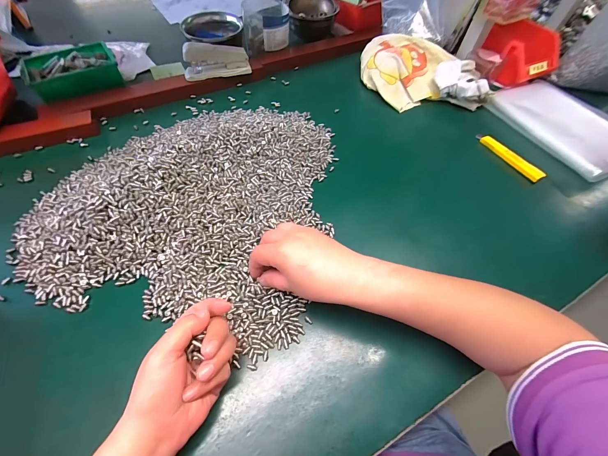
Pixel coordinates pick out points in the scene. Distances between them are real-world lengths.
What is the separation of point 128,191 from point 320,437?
0.36 metres

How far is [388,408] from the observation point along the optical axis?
0.26 m

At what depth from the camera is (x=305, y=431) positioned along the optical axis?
0.824ft

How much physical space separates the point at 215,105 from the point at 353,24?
0.42 metres

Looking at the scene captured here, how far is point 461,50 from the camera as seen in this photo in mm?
588

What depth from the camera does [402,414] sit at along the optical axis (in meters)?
0.26

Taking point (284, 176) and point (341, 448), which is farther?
point (284, 176)

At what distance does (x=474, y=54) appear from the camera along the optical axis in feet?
1.85

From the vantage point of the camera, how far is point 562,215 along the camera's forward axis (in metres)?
0.48

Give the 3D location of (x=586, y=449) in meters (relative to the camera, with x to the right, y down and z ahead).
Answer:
(0.185, 0.145, 0.178)

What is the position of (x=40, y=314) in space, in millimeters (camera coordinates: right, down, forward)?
(-296, 96, 304)

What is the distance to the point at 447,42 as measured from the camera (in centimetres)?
59.9

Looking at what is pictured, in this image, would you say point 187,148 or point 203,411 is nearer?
point 203,411

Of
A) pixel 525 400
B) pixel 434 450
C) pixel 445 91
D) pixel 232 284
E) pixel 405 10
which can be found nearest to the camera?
pixel 525 400

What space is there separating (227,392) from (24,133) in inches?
20.88

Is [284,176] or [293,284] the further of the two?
[284,176]

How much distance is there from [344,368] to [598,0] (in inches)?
40.05

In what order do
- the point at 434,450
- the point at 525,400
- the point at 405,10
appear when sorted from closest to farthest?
the point at 525,400 → the point at 434,450 → the point at 405,10

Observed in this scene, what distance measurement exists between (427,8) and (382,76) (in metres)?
0.18

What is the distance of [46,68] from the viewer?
1.637ft

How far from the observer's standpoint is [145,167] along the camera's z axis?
0.37 metres

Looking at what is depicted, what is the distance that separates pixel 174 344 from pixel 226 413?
0.310 feet

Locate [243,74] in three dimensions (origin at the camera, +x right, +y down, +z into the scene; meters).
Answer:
(-0.122, -0.309, 0.547)
